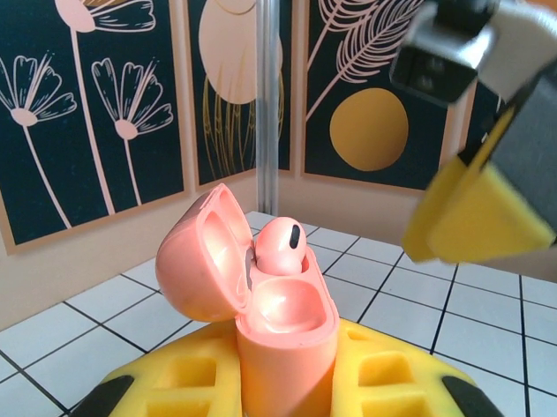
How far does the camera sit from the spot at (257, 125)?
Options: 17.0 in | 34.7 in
34.7 in

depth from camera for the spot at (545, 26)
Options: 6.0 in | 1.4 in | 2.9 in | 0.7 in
6.0 in

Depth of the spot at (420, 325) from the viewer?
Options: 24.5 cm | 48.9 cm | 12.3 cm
48.9 cm

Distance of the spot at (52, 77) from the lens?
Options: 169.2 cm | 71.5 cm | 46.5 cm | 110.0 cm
46.5 cm

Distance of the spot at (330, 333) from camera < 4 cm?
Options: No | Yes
No

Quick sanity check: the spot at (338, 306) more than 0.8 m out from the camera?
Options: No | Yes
No

